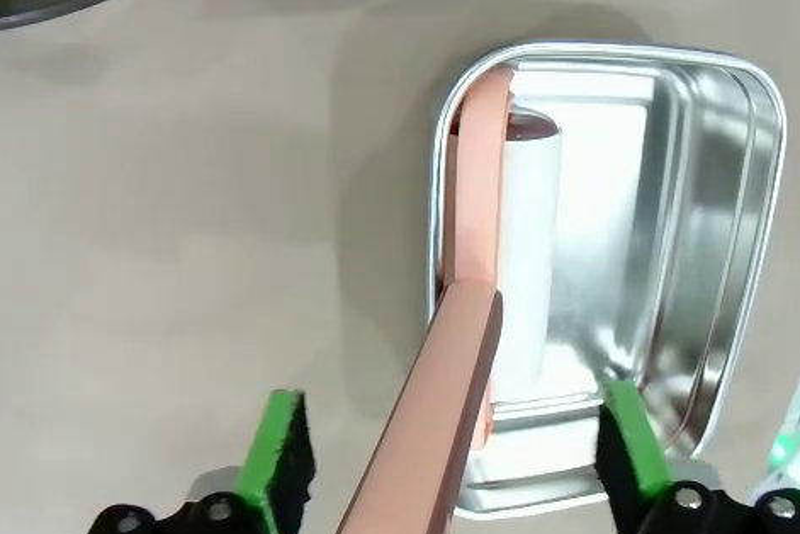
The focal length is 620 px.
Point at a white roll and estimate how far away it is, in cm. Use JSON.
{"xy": [532, 159], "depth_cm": 19.0}
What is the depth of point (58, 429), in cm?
24.3
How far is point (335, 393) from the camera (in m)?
0.265
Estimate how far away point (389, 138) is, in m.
0.226
